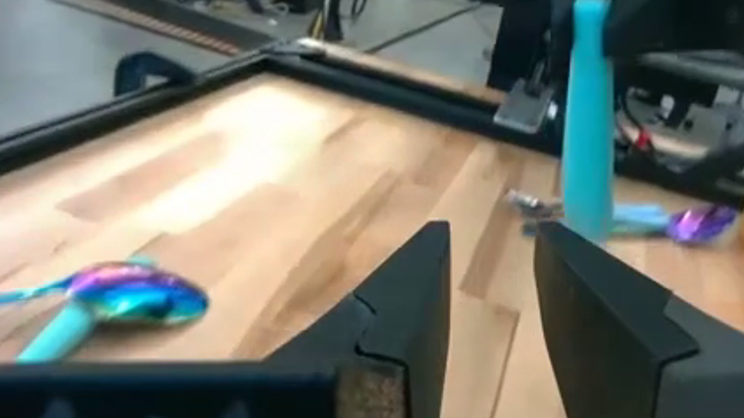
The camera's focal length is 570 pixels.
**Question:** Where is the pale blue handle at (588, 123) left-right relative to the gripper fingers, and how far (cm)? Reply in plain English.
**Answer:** Close to 3.3cm right.

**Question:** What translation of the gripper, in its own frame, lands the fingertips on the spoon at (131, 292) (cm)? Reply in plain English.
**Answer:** Shift 17.1cm left, 11.5cm down and 15.1cm forward.

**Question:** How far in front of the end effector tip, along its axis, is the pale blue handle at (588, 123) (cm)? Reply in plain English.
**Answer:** Around 6.6cm to go.

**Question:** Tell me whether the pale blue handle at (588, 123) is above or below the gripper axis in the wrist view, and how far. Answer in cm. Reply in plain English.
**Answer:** Target offset 0.4cm up.

